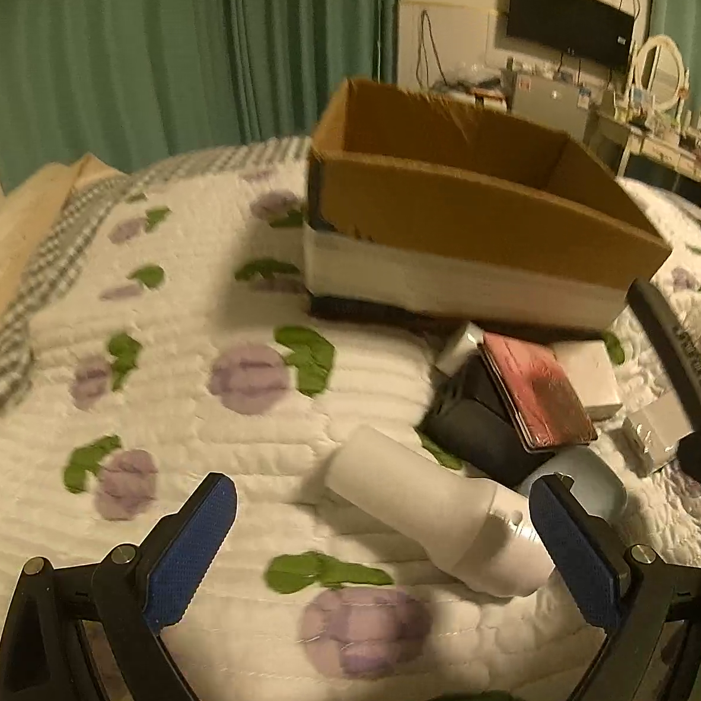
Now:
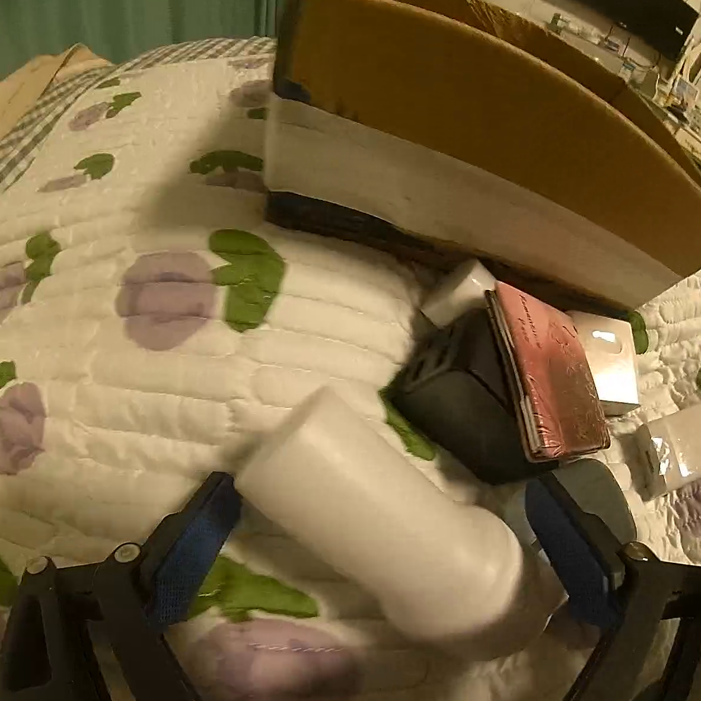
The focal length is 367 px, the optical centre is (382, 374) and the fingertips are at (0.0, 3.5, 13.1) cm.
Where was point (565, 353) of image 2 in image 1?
[546, 376]
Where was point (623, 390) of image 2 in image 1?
[604, 395]
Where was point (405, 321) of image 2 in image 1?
[425, 376]
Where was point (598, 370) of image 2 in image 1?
[579, 383]
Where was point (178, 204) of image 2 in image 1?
[238, 308]
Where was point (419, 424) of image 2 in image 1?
[446, 445]
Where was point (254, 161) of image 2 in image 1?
[284, 267]
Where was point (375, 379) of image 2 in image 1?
[410, 418]
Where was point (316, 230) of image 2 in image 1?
[350, 319]
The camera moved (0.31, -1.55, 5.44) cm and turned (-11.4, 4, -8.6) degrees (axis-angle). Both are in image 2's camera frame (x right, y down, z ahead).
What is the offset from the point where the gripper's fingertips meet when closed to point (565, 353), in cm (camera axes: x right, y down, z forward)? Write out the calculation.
Same point in image 1: (546, 376)
Lens distortion: large, but it mostly cancels out here
With the camera's turn undone = (546, 376) rotated by (11.4, -4, 8.6) degrees = (521, 326)
Disparity in x = 521 - 565 = -44 px
Pixels from centre = 521 - 382 = 139 px
Depth = (focal length * move right - pixels from centre * move ahead) / disparity = (367 * 0.31 - 139 * 5.44) / (-44) = (113.77 - 756.16) / (-44) = -642.39 / (-44) = 14.6 cm
Right of the camera: about 8.0 cm
Down from the camera: about -0.9 cm
Offset = (right, down, depth) - fingertips = (8.0, -0.9, 14.6) - (0.0, 3.5, 13.1) = (8.0, -4.4, 1.5) cm
Would the fingertips close on that exact spot? no
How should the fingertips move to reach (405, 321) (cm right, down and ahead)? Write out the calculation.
Same point in image 1: (425, 376)
Lens distortion: too large to triangulate
Depth: about 15.2 cm
Right of the camera = (x - centre x) * depth / focal length = (405 - 382) * 15.2 / 367 = 1.0 cm
Down from the camera = (y - centre y) * depth / focal length = (321 - 374) * 15.2 / 367 = -2.2 cm
Offset = (right, down, depth) - fingertips = (1.0, -2.2, 15.2) - (0.0, 3.5, 13.1) = (1.0, -5.7, 2.1) cm
Would the fingertips close on that exact spot? no
